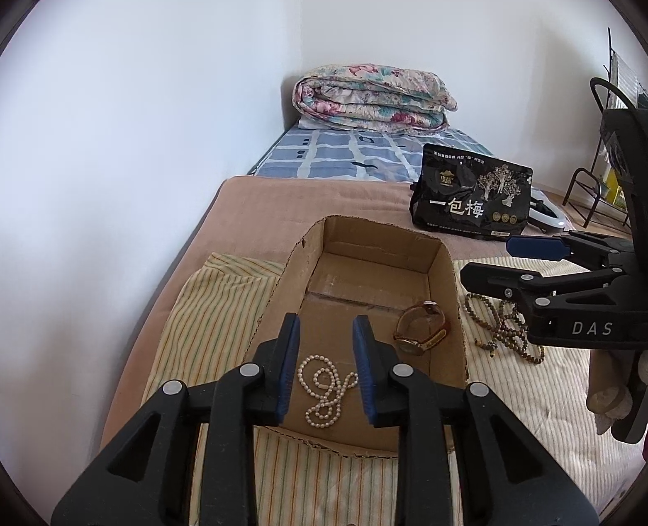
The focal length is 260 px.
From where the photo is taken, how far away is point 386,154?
0.76 meters

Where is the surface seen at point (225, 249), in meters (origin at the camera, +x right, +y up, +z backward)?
(-0.152, 0.021, -0.375)

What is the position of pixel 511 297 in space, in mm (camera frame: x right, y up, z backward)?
(100, -19, -108)

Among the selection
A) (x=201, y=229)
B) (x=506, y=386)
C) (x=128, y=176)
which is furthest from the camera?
(x=201, y=229)

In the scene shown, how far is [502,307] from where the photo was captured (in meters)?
0.29

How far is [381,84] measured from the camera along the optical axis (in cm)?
85.7

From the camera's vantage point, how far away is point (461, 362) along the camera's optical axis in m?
0.18

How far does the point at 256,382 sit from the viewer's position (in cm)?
7.3

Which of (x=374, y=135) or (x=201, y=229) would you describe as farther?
(x=374, y=135)

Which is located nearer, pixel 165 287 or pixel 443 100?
pixel 165 287

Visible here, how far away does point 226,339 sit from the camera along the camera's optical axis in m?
0.26

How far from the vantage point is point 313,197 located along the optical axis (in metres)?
0.50

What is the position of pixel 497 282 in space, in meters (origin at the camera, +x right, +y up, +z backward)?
(0.096, -0.011, -0.118)

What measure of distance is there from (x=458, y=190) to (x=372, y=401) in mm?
418

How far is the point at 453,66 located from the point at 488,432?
179.5 centimetres

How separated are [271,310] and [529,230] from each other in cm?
58.0

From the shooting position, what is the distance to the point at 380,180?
1.963 feet

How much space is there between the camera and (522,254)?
0.541ft

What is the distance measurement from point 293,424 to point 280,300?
119 millimetres

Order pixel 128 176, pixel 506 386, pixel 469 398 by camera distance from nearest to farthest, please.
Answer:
pixel 469 398 < pixel 506 386 < pixel 128 176

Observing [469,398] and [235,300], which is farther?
[235,300]

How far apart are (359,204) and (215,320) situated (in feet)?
1.12

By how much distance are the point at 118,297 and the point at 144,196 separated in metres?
0.14
